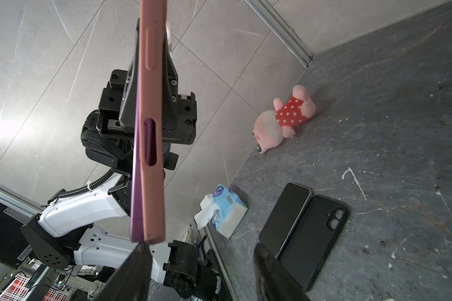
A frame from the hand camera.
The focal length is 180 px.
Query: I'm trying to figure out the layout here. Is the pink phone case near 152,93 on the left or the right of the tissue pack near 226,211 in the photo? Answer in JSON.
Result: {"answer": "left"}
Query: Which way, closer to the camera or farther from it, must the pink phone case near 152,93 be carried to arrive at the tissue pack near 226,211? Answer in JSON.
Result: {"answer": "farther"}
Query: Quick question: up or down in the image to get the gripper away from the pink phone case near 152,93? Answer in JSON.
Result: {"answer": "down"}
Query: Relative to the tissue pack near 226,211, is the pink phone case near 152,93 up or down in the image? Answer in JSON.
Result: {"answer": "up"}
